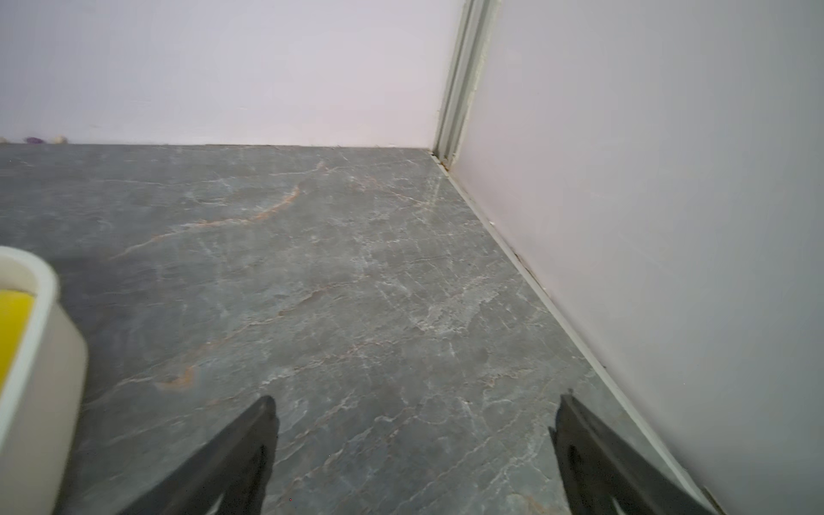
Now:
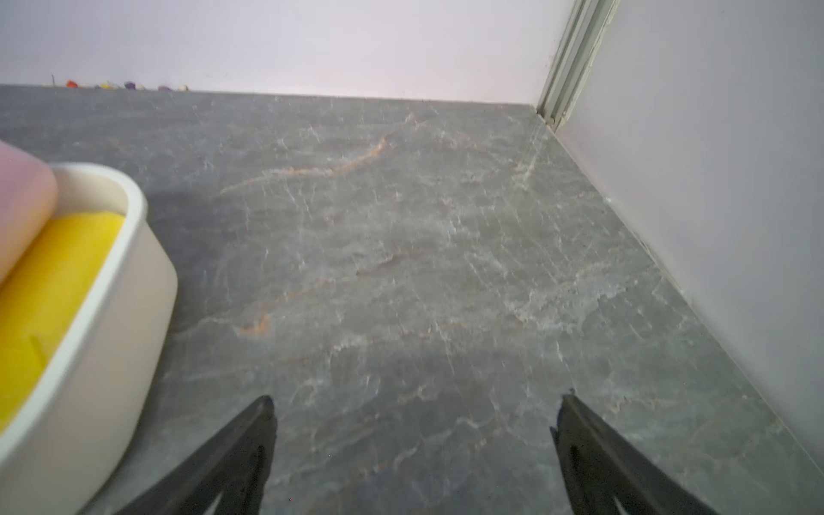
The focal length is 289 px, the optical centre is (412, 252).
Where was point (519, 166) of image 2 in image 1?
[418, 203]
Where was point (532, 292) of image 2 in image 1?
[431, 307]
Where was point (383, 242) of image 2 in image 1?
[302, 281]
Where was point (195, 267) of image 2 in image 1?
[103, 332]
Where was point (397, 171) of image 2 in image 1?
[312, 216]
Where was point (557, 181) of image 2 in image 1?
[447, 213]
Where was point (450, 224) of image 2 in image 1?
[362, 259]
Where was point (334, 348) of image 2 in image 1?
[262, 383]
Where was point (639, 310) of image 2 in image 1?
[507, 308]
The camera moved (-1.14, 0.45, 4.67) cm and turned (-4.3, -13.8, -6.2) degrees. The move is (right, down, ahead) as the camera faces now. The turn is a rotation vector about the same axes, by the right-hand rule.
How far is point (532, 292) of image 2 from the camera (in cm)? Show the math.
In image 1: (431, 307)
Lens distortion: small
Without the rotation = (431, 307) rotated by (4.3, 13.8, 6.2) degrees = (497, 292)
Shift in x = 497 − 532 = -35 px
Pixels from centre = 497 − 412 = 85 px
Depth = (focal length × move right − pixels from centre × move ahead) ÷ shift = (289 × (-1.14) − 85 × 4.67) ÷ (-35) = (-329.46 − 396.95) ÷ (-35) = -726.41 ÷ (-35) = 20.8 cm
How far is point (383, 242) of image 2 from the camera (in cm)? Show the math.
In image 1: (302, 281)
Lens distortion: small
Without the rotation = (302, 281) rotated by (4.3, 13.8, 6.2) degrees = (375, 250)
Shift in x = 375 − 383 = -8 px, too small to triangulate
Depth ≈ 22.9 cm
